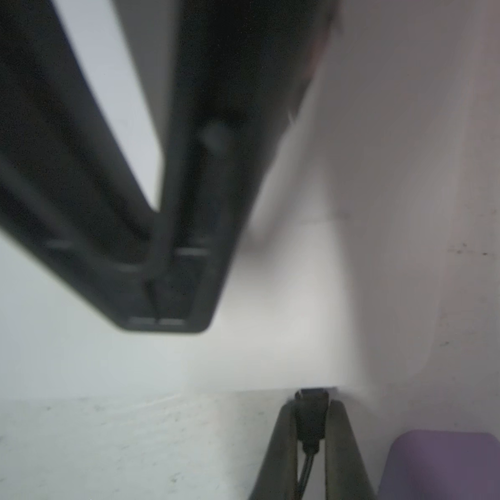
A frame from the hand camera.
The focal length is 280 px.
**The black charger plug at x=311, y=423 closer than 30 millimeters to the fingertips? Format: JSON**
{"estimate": true}

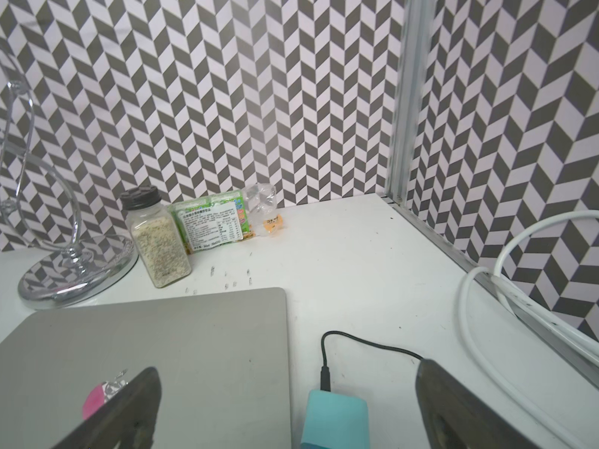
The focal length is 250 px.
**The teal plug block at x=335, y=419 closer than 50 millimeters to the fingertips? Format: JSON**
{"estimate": false}

